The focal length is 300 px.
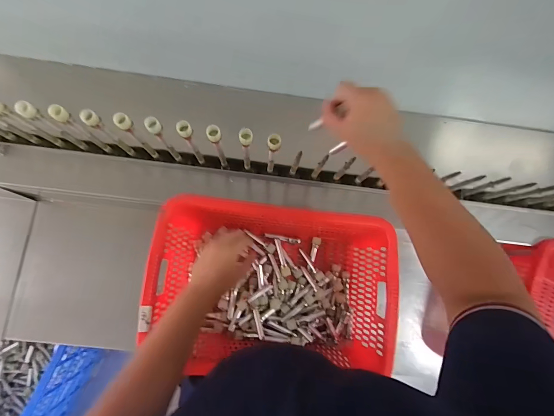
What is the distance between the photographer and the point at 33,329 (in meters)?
0.772

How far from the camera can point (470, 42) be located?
55.66 inches

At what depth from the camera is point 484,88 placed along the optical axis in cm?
138.1

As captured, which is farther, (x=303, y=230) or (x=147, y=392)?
(x=303, y=230)

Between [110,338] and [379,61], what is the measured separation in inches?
72.92

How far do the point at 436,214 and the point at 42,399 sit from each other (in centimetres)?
133.4

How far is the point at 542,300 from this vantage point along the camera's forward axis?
812 mm

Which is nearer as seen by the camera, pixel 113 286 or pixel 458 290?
pixel 458 290

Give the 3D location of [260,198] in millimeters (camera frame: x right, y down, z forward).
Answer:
(-42, -24, 775)

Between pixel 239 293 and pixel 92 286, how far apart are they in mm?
473

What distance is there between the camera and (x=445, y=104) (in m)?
1.570

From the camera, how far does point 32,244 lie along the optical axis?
763 millimetres

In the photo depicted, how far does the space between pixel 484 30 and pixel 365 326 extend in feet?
4.897

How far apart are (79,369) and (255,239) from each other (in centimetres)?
92.9

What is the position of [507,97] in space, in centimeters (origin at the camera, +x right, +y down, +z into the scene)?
(99.0, -47.6, 128.6)

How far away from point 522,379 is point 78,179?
3.259ft

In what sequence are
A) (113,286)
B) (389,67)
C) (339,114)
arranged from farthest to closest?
(389,67)
(113,286)
(339,114)

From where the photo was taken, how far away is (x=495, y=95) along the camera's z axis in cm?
132.6

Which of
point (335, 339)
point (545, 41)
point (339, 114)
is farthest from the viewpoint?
point (545, 41)

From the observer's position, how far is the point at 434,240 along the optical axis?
0.439 m

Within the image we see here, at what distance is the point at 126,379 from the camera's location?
15.49 inches

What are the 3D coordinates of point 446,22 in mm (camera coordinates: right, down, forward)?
(850, -929, 1499)
